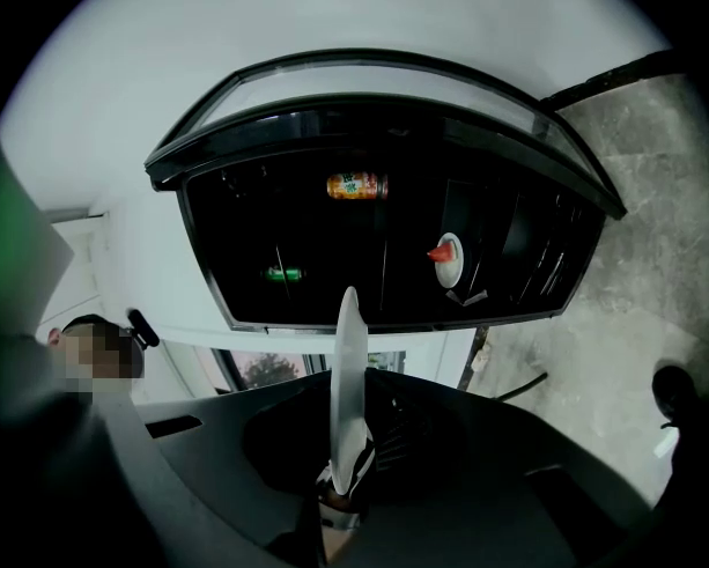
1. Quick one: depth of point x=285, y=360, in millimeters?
It's about 1190 millimeters away.
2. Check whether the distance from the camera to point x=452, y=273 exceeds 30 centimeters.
yes
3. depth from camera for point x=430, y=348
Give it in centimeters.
Approximately 81.0 centimeters.
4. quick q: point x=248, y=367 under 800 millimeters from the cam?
no
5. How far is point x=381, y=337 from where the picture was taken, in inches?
About 30.7 inches.
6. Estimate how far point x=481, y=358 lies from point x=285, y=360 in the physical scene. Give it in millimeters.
Roughly 1276 millimeters in a straight line.
